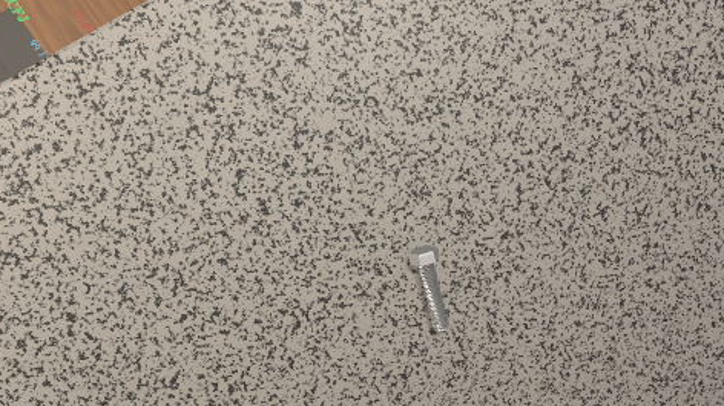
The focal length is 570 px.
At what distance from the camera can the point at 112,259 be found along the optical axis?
25.7 centimetres

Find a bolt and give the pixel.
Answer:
(430, 284)

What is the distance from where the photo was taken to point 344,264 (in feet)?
0.893

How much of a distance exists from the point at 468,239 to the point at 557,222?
0.047m

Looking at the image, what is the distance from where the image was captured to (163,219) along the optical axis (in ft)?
0.842

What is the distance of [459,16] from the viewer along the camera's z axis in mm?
257

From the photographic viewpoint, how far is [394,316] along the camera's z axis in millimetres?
281

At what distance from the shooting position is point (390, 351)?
285 millimetres

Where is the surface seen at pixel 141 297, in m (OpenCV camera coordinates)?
(-0.099, 0.043, 0.262)

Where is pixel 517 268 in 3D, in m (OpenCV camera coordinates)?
(0.078, 0.033, 0.285)

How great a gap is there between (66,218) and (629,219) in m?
0.266

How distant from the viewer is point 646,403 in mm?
313

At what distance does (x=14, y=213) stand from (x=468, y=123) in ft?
0.661

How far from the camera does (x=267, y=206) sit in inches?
10.31
